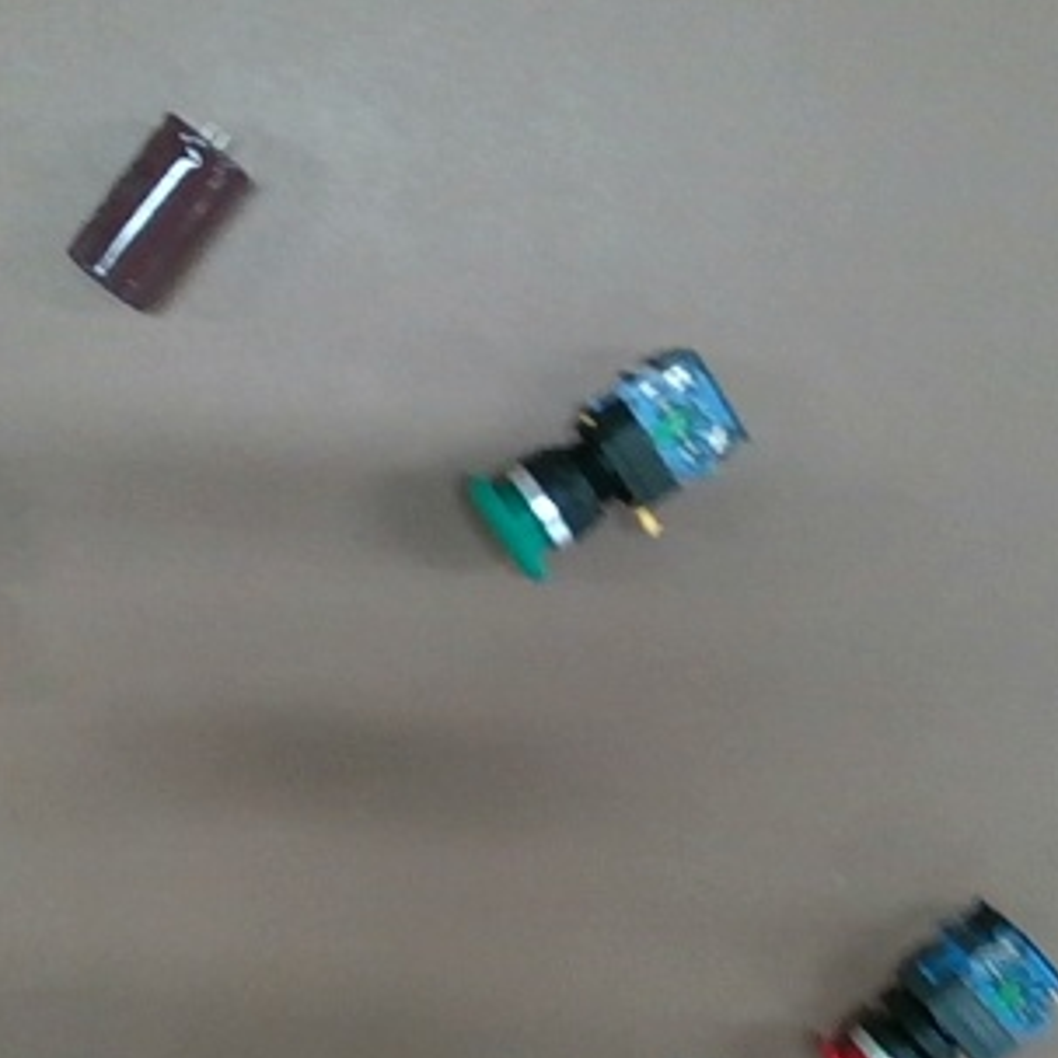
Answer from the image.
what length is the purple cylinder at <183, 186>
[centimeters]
5.3
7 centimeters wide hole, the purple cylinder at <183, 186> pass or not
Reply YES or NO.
YES.
